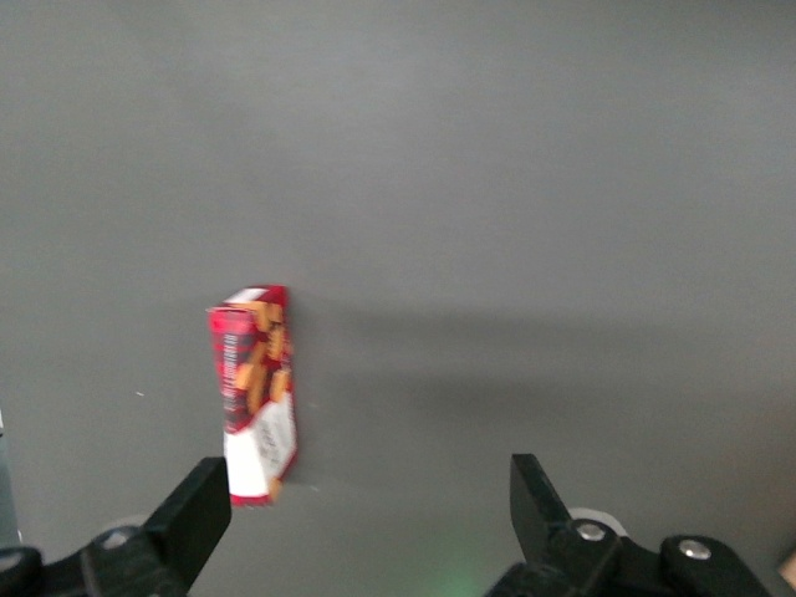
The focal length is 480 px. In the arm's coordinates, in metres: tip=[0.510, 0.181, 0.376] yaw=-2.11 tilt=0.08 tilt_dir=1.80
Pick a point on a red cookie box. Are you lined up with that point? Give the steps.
Red cookie box: at (254, 394)
Going straight down, the gripper lands at: (407, 278)
Gap right in the image ≈ -0.151 m
Gap up in the image ≈ -0.106 m
Image right, in the arm's axes = (cos(yaw), sin(yaw)) = (cos(-2.11), sin(-2.11)) = (-0.513, -0.858)
Image up, in the arm's axes = (-sin(yaw), cos(yaw)) = (0.858, -0.513)
Move = gap right × image right + gap up × image up = -0.151 × (-0.513, -0.858) + (-0.106) × (0.858, -0.513) = (-0.013, 0.184) m
Target = tip + move = (0.510, 0.181) + (-0.013, 0.184) = (0.497, 0.365) m
Distance to move = √((-0.013)² + 0.184²) = 0.184 m
Lined up (within 0.02 m)? 0.184 ≥ 0.02, so no
